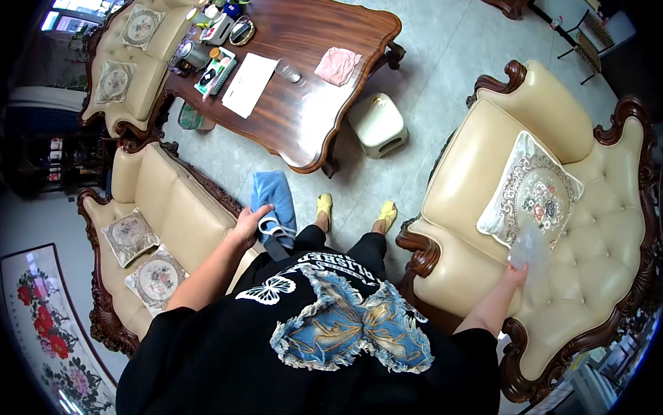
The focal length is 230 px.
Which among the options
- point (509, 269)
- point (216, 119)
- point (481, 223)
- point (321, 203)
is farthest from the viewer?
point (321, 203)

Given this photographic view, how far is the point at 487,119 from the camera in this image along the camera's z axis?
0.69 m

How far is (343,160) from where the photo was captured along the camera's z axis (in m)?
1.31

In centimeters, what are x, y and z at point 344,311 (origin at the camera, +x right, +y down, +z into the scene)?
(1.3, 10.8, 21.7)

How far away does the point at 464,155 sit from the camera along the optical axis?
2.489 feet

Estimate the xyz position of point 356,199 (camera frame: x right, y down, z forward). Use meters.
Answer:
(0.154, -0.048, 1.393)

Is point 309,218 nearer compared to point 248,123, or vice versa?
point 248,123

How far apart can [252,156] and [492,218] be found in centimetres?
152.1

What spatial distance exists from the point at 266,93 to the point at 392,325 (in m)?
1.03

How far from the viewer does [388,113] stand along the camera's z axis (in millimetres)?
980

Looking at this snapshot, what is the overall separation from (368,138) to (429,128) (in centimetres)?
47.7

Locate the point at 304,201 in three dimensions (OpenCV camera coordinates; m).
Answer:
(-0.182, -0.043, 1.519)

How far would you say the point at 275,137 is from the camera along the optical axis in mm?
919

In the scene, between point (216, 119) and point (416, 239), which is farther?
point (216, 119)

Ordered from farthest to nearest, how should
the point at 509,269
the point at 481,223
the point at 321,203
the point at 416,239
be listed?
the point at 321,203, the point at 416,239, the point at 481,223, the point at 509,269

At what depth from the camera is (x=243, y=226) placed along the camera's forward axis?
483 mm

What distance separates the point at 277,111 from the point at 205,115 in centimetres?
53.0

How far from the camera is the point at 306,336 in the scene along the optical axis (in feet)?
0.57

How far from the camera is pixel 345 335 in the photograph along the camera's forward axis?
0.20 m

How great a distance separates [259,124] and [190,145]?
1259 millimetres

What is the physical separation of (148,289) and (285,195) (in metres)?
1.23

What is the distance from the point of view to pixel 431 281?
26.56 inches
